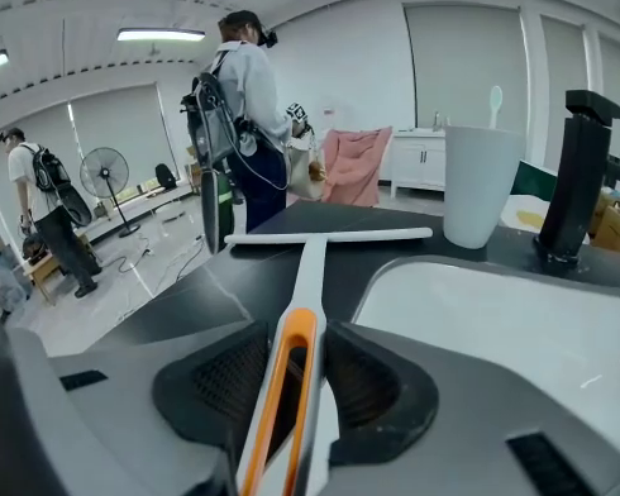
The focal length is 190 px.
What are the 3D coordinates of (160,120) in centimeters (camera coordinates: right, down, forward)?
(-282.0, -233.9, 251.2)

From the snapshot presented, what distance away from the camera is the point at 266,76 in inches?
21.33

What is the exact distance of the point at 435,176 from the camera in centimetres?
176.6

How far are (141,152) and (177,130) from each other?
32.63 inches

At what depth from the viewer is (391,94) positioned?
1.846 m

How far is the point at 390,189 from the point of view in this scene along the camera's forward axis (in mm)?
2365

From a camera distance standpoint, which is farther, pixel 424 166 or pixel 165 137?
pixel 165 137

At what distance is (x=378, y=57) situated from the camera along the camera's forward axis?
5.307 feet

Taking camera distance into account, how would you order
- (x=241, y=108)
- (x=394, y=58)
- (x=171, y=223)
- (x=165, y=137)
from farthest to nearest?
(x=165, y=137) → (x=171, y=223) → (x=394, y=58) → (x=241, y=108)

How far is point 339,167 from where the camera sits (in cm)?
144.3

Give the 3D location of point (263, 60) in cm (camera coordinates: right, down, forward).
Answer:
(-16.8, -71.0, 51.3)

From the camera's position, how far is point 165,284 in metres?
1.292

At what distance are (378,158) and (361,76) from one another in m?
1.691

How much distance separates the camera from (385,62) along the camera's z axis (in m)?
1.631

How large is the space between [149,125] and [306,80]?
9.662ft

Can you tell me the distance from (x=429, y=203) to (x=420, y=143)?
0.644 metres

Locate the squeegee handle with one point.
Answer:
(292, 346)

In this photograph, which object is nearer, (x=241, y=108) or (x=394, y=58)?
(x=241, y=108)
